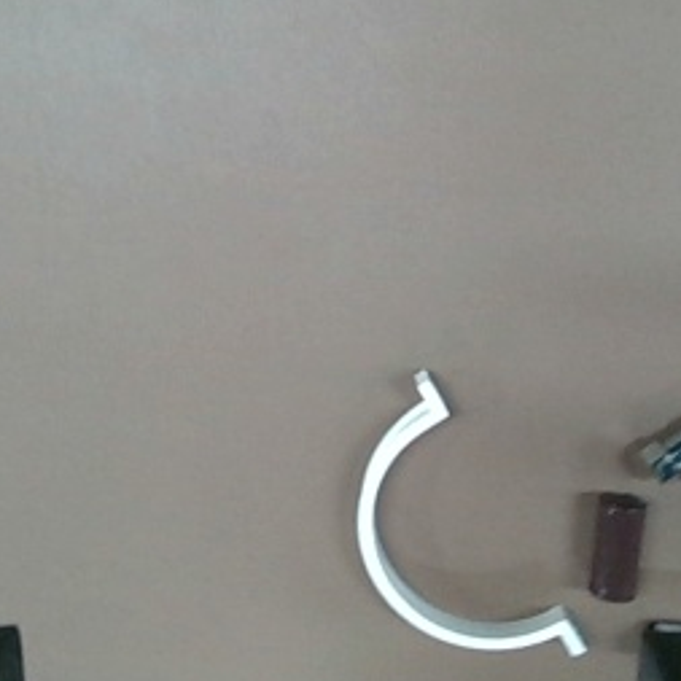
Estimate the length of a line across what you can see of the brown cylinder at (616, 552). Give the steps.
Physical size ~ 6.6 cm
Edges: (612, 601), (622, 494)
Size in the image = sqrt((622 - 612)**2 + (601 - 494)**2) = 107 px
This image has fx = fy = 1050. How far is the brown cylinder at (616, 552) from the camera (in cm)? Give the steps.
Distance from the camera = focal length * physical size / size in the image = 1050 * 6.6 / 107 = 64.8 cm
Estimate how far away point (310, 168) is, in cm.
62.5
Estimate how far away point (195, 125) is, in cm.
62.3
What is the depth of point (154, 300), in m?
0.640
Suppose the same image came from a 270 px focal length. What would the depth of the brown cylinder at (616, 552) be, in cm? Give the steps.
Distance from the camera = focal length * physical size / size in the image = 270 * 6.6 / 107 = 16.7 cm
